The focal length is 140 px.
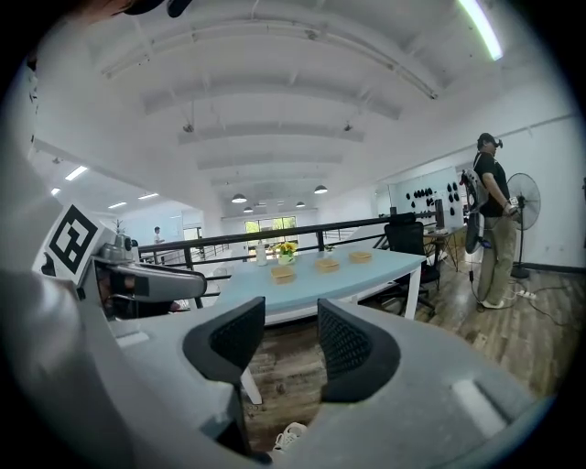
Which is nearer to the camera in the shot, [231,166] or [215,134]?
[215,134]

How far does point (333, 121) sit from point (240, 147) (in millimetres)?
2763

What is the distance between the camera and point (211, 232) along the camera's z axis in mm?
5807

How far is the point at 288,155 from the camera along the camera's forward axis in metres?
4.41

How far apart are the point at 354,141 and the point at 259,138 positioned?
9.933 feet

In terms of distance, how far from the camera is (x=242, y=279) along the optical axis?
78.3 centimetres

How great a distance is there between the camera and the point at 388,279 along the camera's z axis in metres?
0.60

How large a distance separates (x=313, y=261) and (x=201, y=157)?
4714 mm

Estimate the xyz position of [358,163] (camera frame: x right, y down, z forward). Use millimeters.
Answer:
(2446, -2395, 4286)

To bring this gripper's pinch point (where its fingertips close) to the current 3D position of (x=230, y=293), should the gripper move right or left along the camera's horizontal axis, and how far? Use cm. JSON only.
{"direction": "left", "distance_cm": 26.6}

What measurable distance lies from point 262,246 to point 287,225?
6.01 meters

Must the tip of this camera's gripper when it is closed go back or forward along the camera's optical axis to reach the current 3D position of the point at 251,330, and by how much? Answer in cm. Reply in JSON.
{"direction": "back", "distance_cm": 2.9}

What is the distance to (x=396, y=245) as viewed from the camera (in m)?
1.51

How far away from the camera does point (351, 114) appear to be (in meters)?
2.75

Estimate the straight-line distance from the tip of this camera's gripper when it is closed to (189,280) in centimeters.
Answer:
9.5

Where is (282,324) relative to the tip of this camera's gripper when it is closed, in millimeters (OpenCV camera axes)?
(-62, 1000, 1300)

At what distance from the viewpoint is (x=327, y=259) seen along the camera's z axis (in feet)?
2.93

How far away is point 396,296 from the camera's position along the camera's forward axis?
131.9cm

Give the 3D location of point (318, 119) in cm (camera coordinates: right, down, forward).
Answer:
(77.3, -293.0, 300.9)

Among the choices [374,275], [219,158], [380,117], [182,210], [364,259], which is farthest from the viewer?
[182,210]

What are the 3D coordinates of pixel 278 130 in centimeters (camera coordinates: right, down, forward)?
(-26.5, -277.9, 331.8)

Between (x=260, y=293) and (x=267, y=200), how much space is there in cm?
643.2

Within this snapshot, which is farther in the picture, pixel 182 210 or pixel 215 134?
pixel 182 210

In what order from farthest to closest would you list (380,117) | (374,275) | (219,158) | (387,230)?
(219,158) > (380,117) > (387,230) > (374,275)

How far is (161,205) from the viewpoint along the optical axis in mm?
4441

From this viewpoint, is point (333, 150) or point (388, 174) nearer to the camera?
point (388, 174)

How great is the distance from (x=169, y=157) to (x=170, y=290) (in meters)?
4.52
